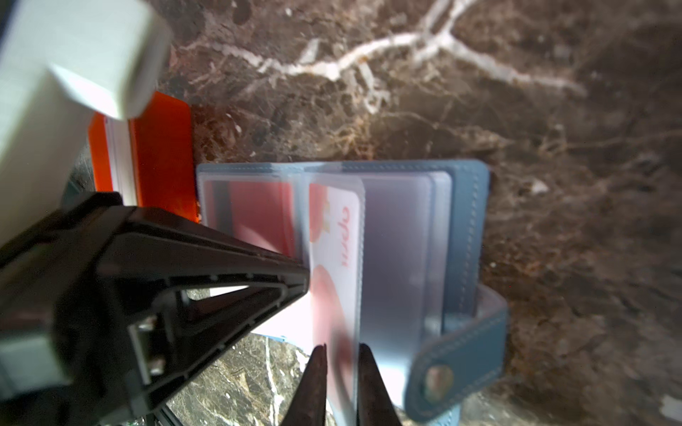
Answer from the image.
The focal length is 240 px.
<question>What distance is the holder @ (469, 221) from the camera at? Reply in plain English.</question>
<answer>The depth of the holder @ (469, 221) is 8.4 cm.</answer>
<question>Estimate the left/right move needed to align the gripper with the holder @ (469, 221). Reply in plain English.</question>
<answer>To line the gripper up with the holder @ (469, 221), it needs to move 4.7 cm to the right.</answer>
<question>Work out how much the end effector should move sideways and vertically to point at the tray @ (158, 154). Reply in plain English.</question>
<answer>Getting the TCP in line with the tray @ (158, 154) takes 12.2 cm to the left and 5.2 cm up.</answer>
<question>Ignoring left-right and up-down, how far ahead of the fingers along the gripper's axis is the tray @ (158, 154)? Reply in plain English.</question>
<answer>The tray @ (158, 154) lies ahead of the gripper tips, along the gripper axis, by 10.6 cm.</answer>
